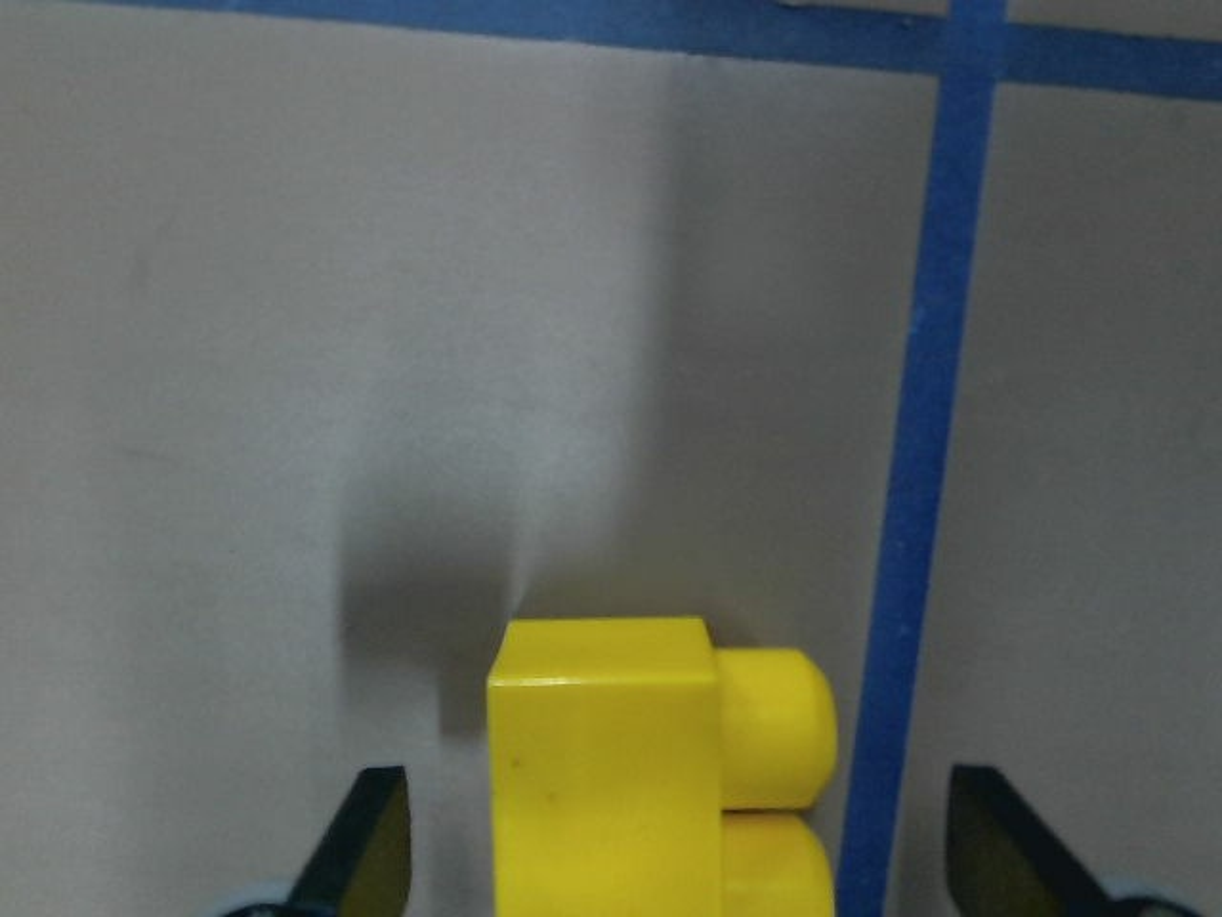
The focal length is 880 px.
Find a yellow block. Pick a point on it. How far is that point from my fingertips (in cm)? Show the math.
Where the fingertips would meet: at (684, 778), depth: about 16.0 cm
Yellow block: at (631, 784), depth: about 14.1 cm
Ahead = object depth - fingertip depth = 14.1 - 16.0 = -1.9 cm
Right of the fingertips: about -1.0 cm
Down from the fingertips: about -0.6 cm
Distance = sqrt(ahead^2 + right^2 + down^2) = sqrt((-1.9)^2 + (-1.0)^2 + (-0.6)^2) = 2.2 cm
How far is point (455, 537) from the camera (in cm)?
16.7
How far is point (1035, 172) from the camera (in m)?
0.16
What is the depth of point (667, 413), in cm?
16.4
